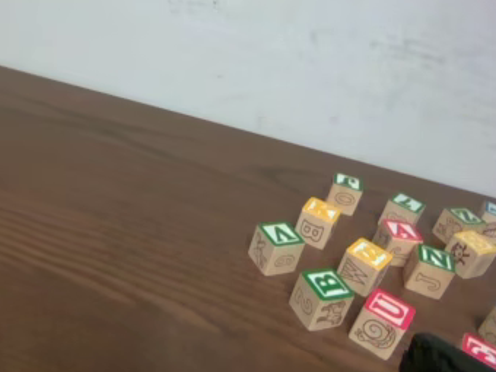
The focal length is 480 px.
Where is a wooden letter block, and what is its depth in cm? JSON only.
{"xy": [381, 324], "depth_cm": 31.8}
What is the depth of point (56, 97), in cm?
61.1
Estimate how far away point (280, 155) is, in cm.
57.9
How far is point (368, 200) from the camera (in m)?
0.518
